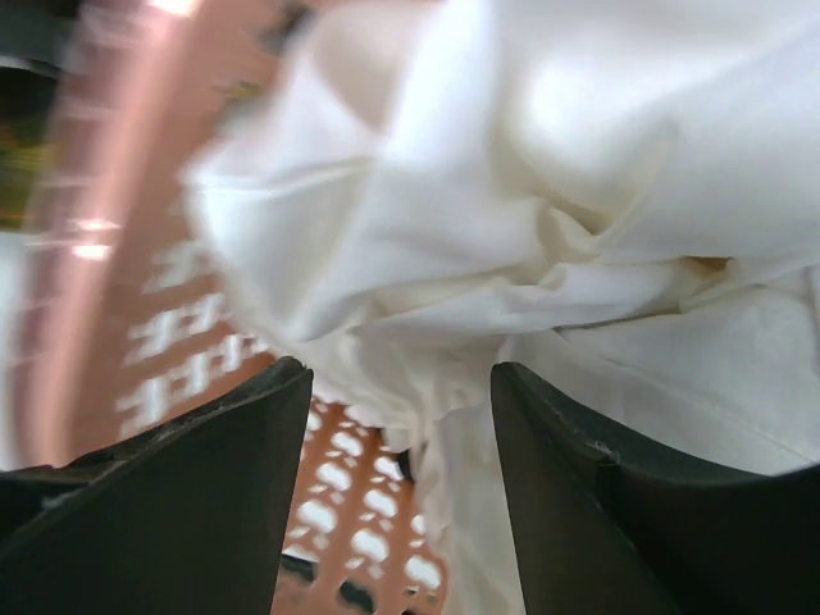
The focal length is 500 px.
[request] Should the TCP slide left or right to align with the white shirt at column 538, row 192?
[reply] right
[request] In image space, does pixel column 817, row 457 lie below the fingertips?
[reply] yes
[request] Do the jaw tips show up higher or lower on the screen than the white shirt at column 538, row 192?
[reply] lower
